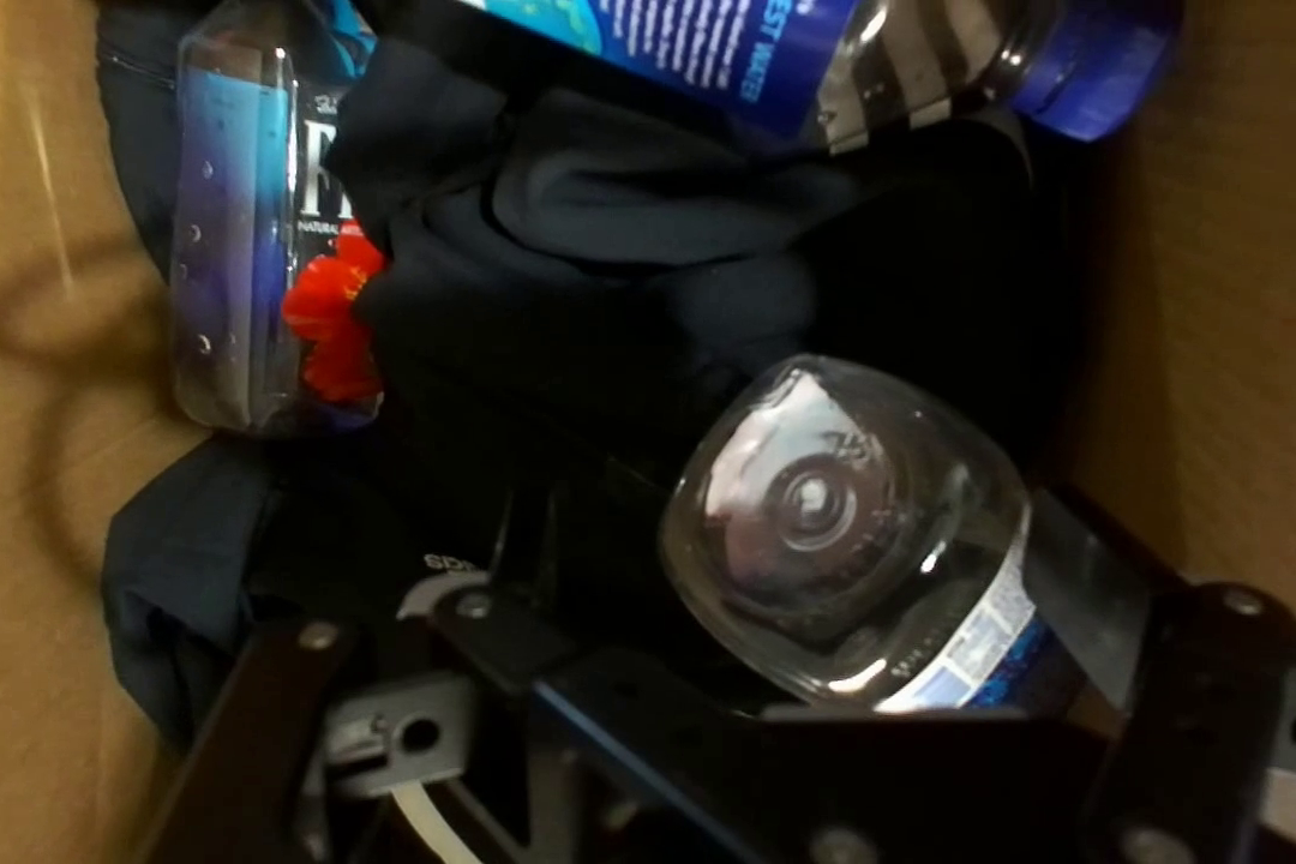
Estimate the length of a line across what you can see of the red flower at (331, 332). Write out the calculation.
Physical size ≈ 4.9 cm
Opposite edges: (330, 401), (333, 256)
Size in the image = √((333 − 330)² + (401 − 256)²) = 145 px
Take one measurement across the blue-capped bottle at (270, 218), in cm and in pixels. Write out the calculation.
Physical size ≈ 5.9 cm
Opposite edges: (174, 218), (352, 218)
Size in the image = 352 − 174 = 178 px
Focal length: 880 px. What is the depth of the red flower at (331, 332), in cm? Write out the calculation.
Distance = focal length × physical size / size in the image = 880 × 4.9 / 145 = 29.7 cm
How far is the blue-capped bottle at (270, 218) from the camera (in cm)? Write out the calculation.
Distance = focal length × physical size / size in the image = 880 × 5.9 / 178 = 29.2 cm
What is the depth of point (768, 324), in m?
0.23
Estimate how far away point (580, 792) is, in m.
0.10
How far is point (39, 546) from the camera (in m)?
0.27
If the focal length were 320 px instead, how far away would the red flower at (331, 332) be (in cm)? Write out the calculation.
Distance = focal length × physical size / size in the image = 320 × 4.9 / 145 = 10.8 cm
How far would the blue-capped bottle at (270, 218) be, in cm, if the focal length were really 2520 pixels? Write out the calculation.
Distance = focal length × physical size / size in the image = 2520 × 5.9 / 178 = 83.5 cm
